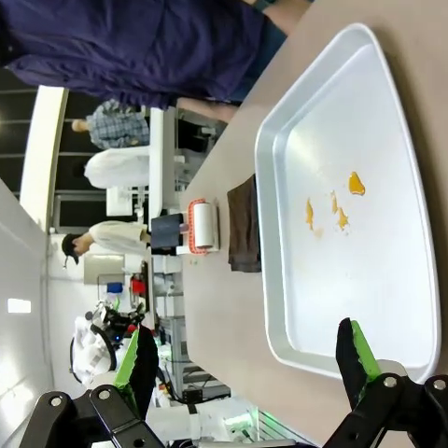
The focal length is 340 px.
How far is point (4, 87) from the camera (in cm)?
440.1
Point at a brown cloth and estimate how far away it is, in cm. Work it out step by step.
Position in the image: (244, 251)
Endpoints: (241, 184), (245, 271)
Apparent span = √((245 − 241)² + (271 − 184)²) = 87 px
Physical span ≈ 16.6 cm
Depth = focal length × physical span / apparent span = 340 × 16.6 / 87 = 64.9 cm
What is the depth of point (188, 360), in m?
2.335
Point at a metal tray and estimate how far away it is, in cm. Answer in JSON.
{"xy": [337, 126], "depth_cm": 37.6}
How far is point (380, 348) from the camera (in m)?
0.303
